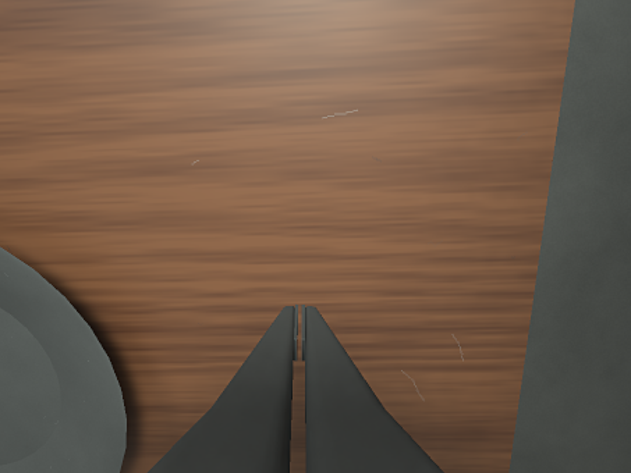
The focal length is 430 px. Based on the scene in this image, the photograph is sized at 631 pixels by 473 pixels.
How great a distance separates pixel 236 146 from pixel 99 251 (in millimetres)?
83

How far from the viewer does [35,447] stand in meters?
0.227

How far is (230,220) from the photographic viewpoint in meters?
0.194

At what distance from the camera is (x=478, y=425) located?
0.225 metres

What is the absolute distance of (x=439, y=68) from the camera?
17.5cm

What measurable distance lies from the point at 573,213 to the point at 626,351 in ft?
0.258

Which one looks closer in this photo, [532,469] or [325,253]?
[325,253]

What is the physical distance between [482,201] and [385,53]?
0.247 feet

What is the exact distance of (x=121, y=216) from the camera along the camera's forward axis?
19.3cm

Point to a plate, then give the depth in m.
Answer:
(22, 391), 0.217 m

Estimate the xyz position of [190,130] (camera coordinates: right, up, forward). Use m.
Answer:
(-0.054, 0.046, 0.182)

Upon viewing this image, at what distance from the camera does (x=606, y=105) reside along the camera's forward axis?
0.180 metres

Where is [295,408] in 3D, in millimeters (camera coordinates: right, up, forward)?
(-10, -91, 223)

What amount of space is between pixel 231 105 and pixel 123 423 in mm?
158

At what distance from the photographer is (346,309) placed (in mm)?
206

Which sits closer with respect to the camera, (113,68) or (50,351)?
(113,68)

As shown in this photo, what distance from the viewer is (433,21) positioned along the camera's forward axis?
0.170 meters
